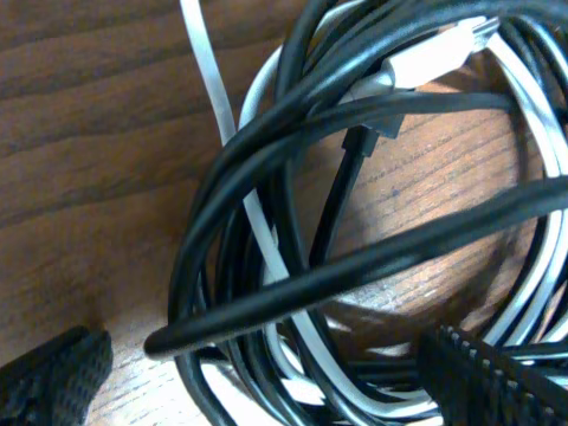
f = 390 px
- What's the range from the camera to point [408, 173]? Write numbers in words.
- Four inches
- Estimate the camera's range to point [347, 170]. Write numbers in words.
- Four inches
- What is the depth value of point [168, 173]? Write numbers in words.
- Four inches
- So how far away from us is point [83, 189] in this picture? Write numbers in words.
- Three inches
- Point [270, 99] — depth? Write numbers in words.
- Four inches
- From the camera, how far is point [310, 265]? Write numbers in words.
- Four inches
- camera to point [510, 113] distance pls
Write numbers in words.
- Five inches
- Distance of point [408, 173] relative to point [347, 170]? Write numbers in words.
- One inch
